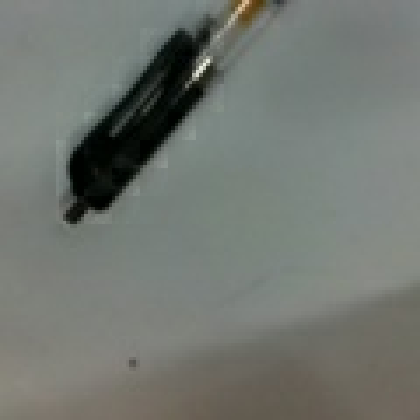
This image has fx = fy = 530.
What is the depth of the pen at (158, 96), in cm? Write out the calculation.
True size ≈ 1.5 cm
Edges: (138, 79), (183, 118)
Size in pixels = √((183 - 138)² + (118 - 79)²) = 60 px
Depth = focal length · true size / size in pixels = 530 · 1.5 / 60 = 13.2 cm
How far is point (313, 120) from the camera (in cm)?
14.1
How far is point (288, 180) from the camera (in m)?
0.149
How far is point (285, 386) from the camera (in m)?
0.177
